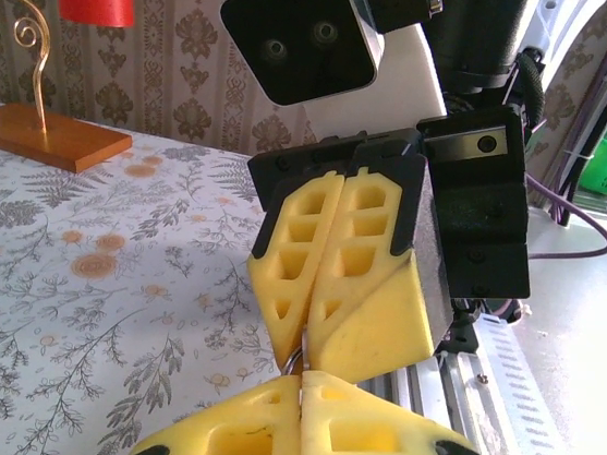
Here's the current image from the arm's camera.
How distant is the thin silvery key at 295,359 from the point at 383,259? No need to be exact. Tell me briefly. Close to 3 cm.
Could you figure out which of the point at 253,371 and the thin silvery key at 295,359 is farther away? Tell me briefly. The point at 253,371 is further away.
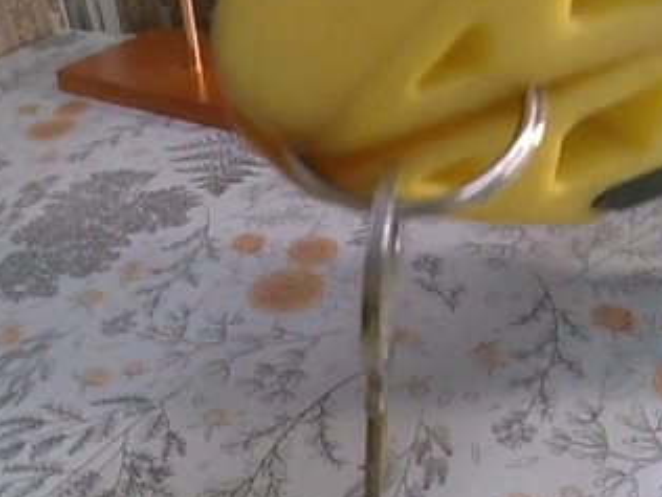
How distant is the point at 495,87 from the point at 91,61? No need to be exact. Tell me briefly. Close to 70 cm.
Could you figure out which of the point at 528,187 and the point at 357,357 is farther away? Tell me briefly. The point at 357,357 is further away.
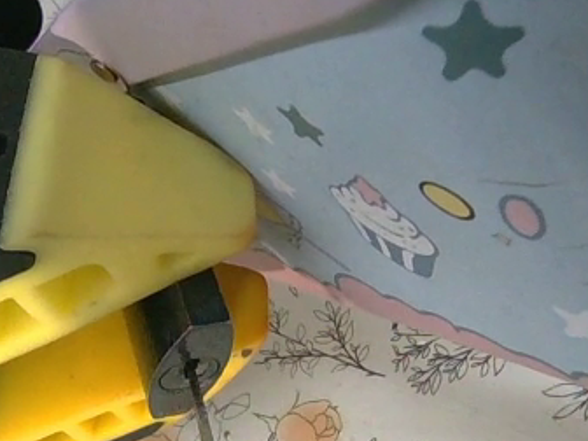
How distant is the dark padlock at 193,356 from the point at 338,305? No need to be exact. Tell me briefly. Close to 8 cm.
Could you figure out which of the point at 338,305 and the dark padlock at 193,356 is farther away? Tell me briefly. The point at 338,305 is further away.
